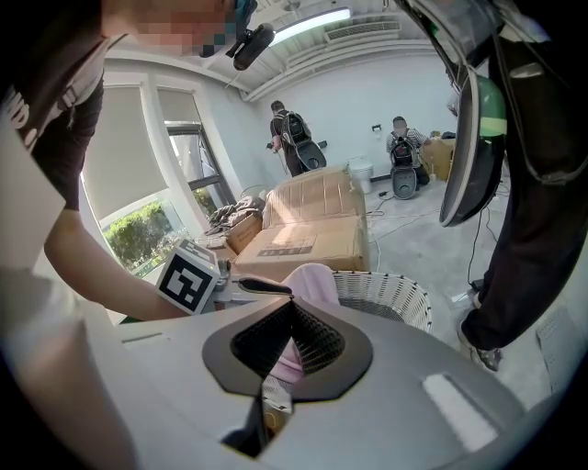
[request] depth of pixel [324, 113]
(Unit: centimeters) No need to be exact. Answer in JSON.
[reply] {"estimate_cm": 220}
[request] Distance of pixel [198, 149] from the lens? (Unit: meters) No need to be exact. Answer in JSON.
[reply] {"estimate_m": 1.63}
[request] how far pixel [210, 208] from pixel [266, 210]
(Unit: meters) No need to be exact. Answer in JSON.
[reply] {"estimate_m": 1.46}
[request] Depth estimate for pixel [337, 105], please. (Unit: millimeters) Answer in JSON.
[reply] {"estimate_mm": 2045}
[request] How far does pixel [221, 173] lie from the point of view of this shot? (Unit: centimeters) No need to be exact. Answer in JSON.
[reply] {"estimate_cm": 186}
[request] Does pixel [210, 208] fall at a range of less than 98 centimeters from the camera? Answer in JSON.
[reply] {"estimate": false}
